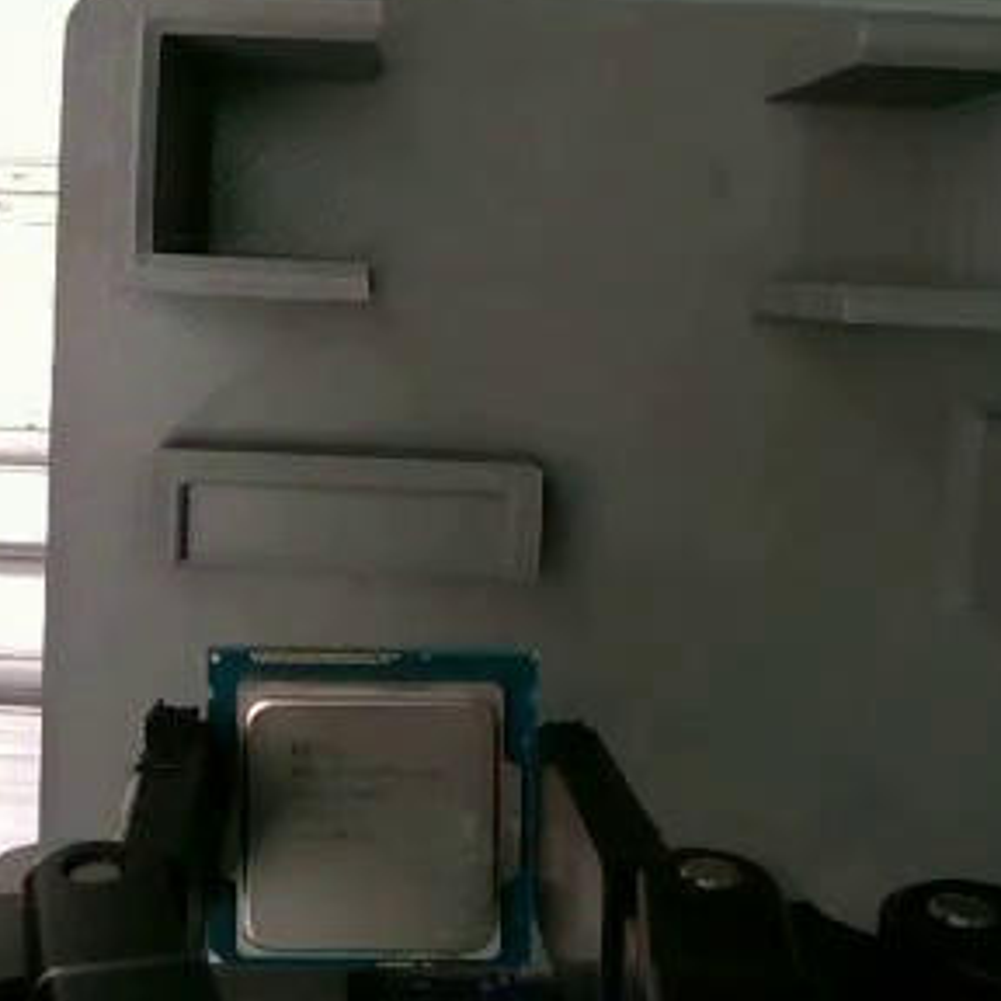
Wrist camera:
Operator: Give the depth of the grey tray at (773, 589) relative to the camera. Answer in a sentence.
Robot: From where the picture was taken, the grey tray at (773, 589) is about 21.6 centimeters away.
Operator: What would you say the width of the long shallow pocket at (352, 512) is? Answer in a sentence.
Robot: The breadth of the long shallow pocket at (352, 512) is about 1.8 centimeters.
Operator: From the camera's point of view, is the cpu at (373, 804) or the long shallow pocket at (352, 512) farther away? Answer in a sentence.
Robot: Checking the long shallow pocket at (352, 512) against the cpu at (373, 804), the farther from the camera turns out to be the long shallow pocket.
